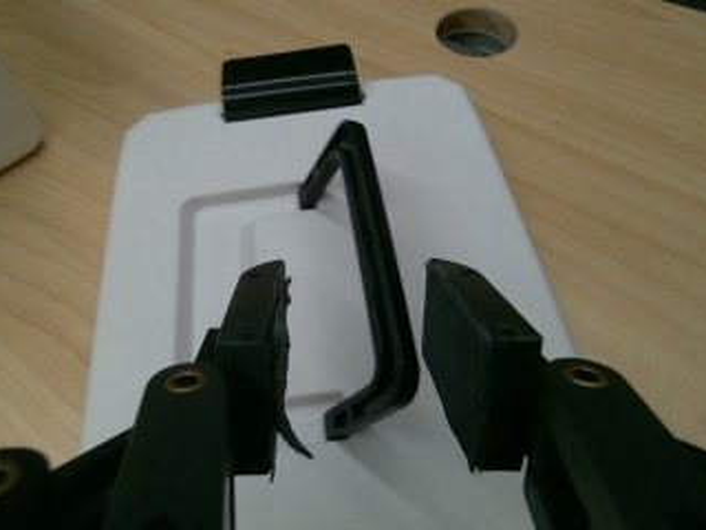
In this picture, how far from the camera is pixel (444,87) (cm)?
=> 24.2 cm
Estimate the real-world distance between pixel (444,87) and pixel (696,219). (in cm)
=> 12.9 cm
Compare the depth of pixel (696,219) and pixel (460,352). Which is farther?
=> pixel (696,219)
How far into the scene is pixel (263,294), counting from the camera (cm)?
=> 8.7 cm
Distance from camera to pixel (515,451): does it exceed 4 cm? (Y/N)
=> Y
